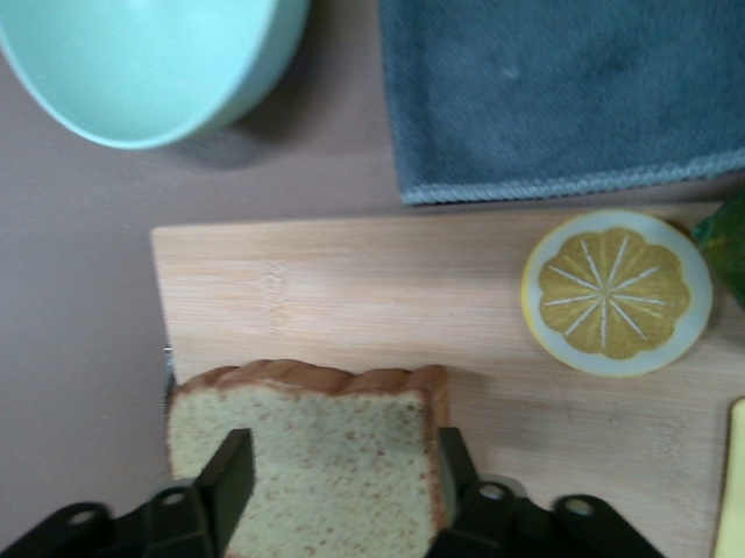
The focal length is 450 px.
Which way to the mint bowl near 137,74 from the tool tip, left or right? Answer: Left
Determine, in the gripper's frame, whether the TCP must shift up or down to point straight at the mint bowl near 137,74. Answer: Up
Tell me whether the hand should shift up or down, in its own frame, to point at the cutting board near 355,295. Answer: Up
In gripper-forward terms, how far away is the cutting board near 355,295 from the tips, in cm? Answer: 3.4cm
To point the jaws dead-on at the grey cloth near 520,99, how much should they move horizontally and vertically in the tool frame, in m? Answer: Right: 0.063m; up: 0.124m
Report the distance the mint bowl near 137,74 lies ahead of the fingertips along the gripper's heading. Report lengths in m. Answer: 0.051m
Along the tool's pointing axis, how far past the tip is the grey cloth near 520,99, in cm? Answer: 1.0cm
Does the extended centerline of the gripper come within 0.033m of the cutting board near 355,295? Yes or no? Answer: No
